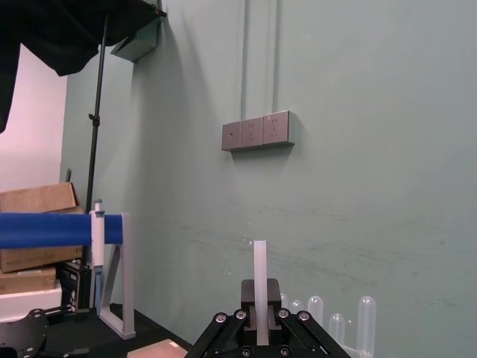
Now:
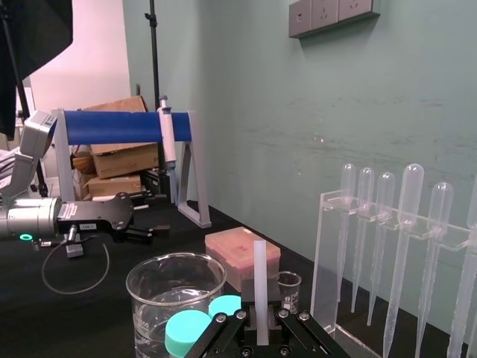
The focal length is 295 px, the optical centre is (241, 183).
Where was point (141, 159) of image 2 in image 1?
[60, 249]
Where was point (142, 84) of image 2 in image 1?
[74, 170]
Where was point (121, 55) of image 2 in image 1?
[56, 140]
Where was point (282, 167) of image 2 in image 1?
[213, 266]
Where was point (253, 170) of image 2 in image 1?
[183, 267]
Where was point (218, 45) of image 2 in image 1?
[158, 146]
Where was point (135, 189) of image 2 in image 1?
[47, 286]
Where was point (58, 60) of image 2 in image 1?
out of view
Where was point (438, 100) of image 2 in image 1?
[342, 216]
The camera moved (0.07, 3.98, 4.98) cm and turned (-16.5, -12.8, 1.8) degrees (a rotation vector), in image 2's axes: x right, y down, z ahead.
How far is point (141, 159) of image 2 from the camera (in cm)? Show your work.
Match in image 1: (60, 249)
Lens distortion: small
Without the rotation = (60, 249) rotated by (16.5, 12.8, -1.8) degrees = (145, 164)
Parallax in y = 164 - 159 = 5 px, too small to triangulate
Depth by eye ≈ 189.4 cm
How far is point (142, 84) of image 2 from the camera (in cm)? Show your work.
Match in image 1: (74, 170)
Lens distortion: small
Without the rotation = (74, 170) rotated by (16.5, 12.8, -1.8) degrees = (145, 91)
Parallax in y = 91 - 84 = 7 px, too small to triangulate
Depth by eye ≈ 227.0 cm
